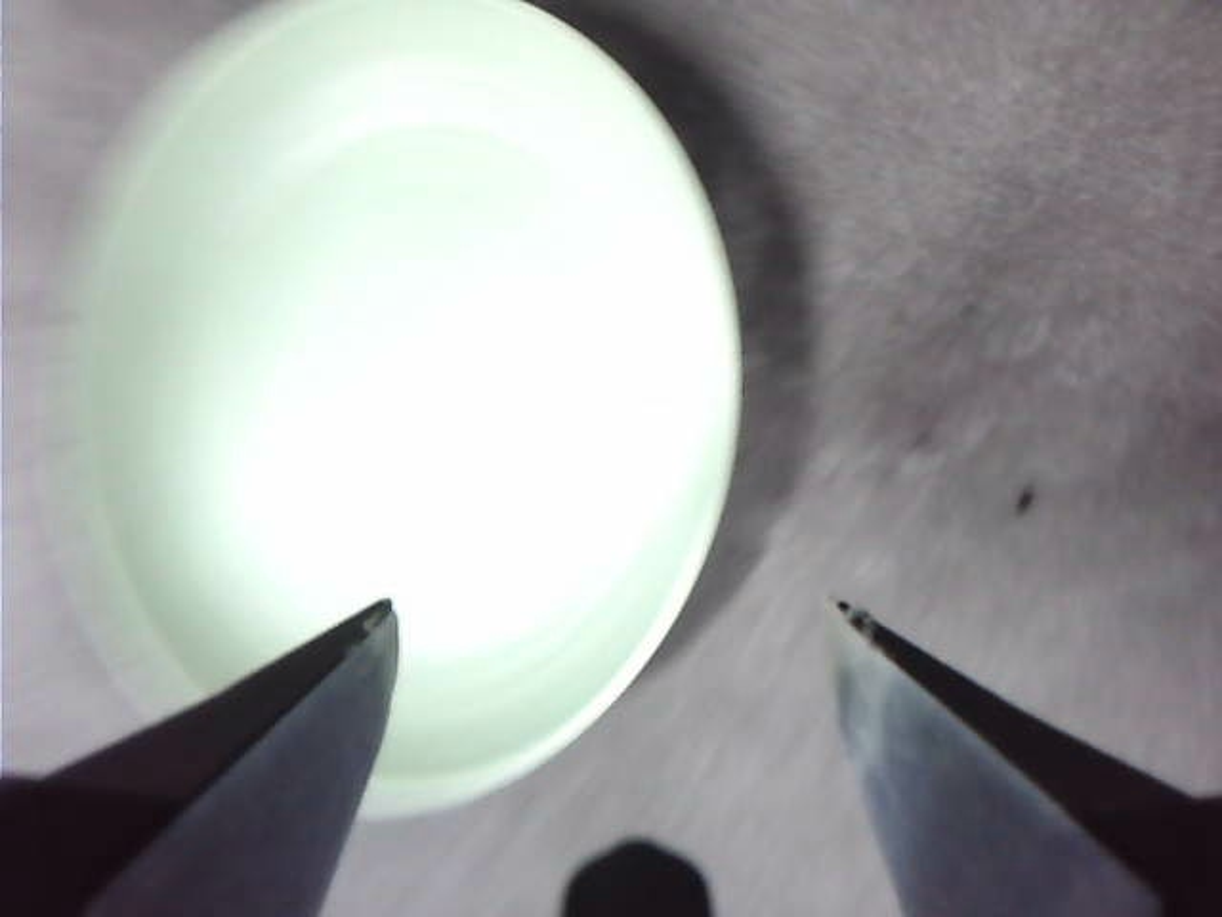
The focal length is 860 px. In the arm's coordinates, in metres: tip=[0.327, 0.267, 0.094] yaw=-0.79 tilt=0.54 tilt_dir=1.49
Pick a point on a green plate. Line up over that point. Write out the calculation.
Green plate: pixel (403, 423)
Spot straight below the gripper: (739, 576)
Gap right in the image ≈ -0.093 m
Gap up in the image ≈ 0.037 m
Image right, in the arm's axes = (cos(yaw), sin(yaw)) = (cos(-0.79), sin(-0.79)) = (0.704, -0.710)
Image up, in the arm's axes = (-sin(yaw), cos(yaw)) = (0.710, 0.704)
Move = gap right * image right + gap up * image up = -0.093 * (0.704, -0.710) + 0.037 * (0.710, 0.704) = (-0.039, 0.092) m
New position = tip + move = (0.327, 0.267) + (-0.039, 0.092) = (0.288, 0.359) m
Distance to move = sqrt((-0.039)^2 + 0.092^2) = 0.100 m
Lined up to begin with (within 0.02 m)? 0.100 >= 0.02, so no
